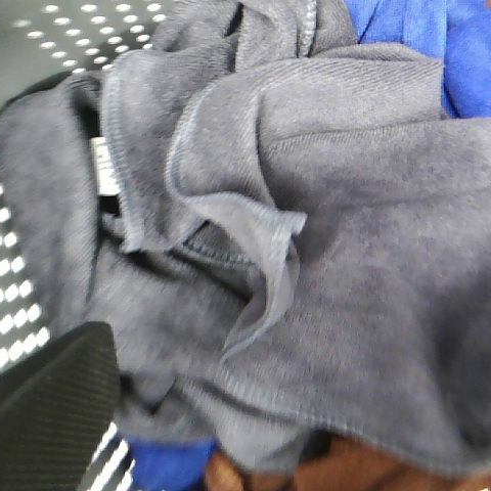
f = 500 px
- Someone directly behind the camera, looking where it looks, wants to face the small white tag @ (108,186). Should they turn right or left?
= left
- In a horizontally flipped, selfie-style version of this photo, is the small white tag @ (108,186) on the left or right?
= right
